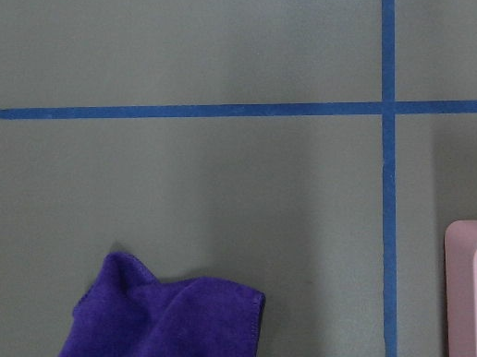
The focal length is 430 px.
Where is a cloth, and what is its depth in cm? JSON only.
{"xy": [131, 315], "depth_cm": 33.5}
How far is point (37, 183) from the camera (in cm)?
37.2
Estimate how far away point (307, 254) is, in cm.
34.2
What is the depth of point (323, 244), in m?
0.34
